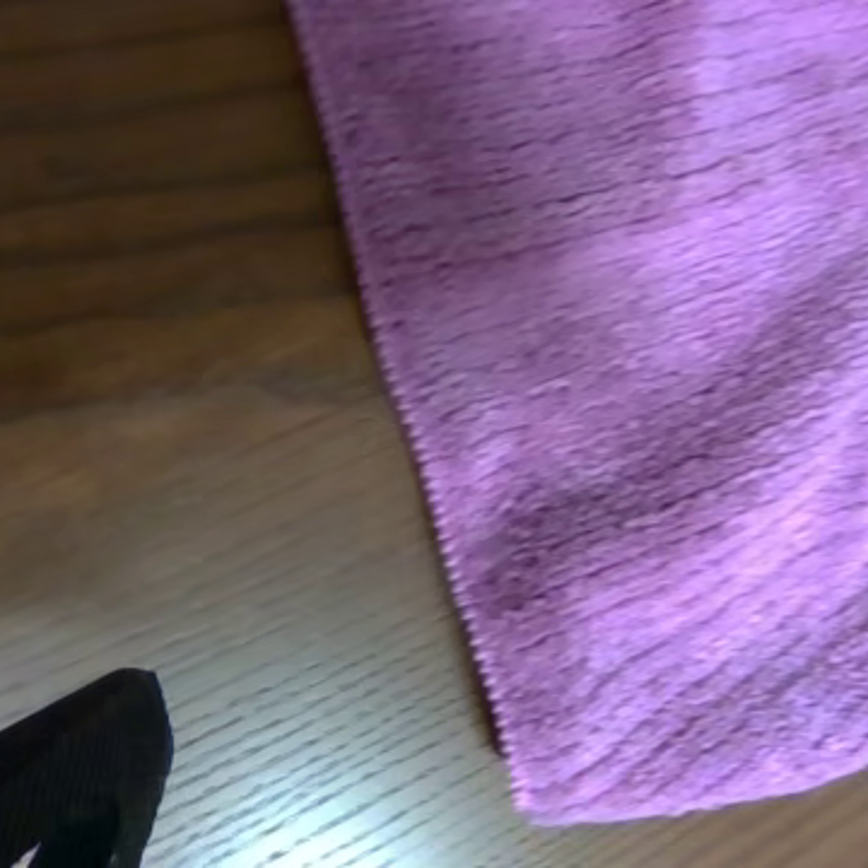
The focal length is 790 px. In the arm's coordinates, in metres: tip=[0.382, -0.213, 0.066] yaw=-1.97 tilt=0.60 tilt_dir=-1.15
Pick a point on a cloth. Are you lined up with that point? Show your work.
Cloth: pixel (777, 239)
Going straight down, the gripper lands at: (358, 585)
Gap right in the picture ≈ 0.104 m
Gap up in the picture ≈ 0.081 m
Picture right, in the arm's axes = (cos(yaw), sin(yaw)) = (cos(-1.97), sin(-1.97)) = (-0.389, -0.921)
Picture up, in the arm's axes = (-sin(yaw), cos(yaw)) = (0.921, -0.389)
Move = gap right · picture right + gap up · picture up = 0.104 · (-0.389, -0.921) + 0.081 · (0.921, -0.389) = (0.034, -0.127) m
New position = tip + move = (0.382, -0.213) + (0.034, -0.127) = (0.416, -0.340) m
Distance to move = √(0.034² + (-0.127)²) = 0.131 m
Lined up (within 0.02 m)? 0.131 ≥ 0.02, so no
